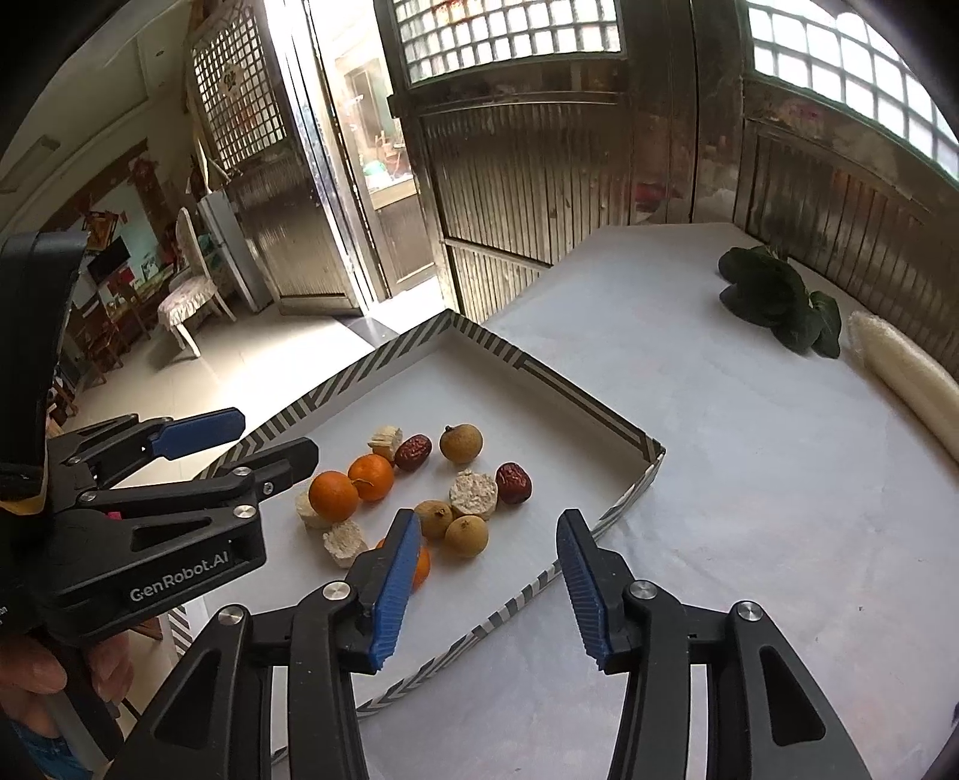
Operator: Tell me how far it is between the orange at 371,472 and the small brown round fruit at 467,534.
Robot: 7.7 centimeters.
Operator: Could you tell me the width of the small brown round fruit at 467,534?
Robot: 2.5 centimeters.
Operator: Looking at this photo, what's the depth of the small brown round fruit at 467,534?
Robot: 19.6 centimeters.
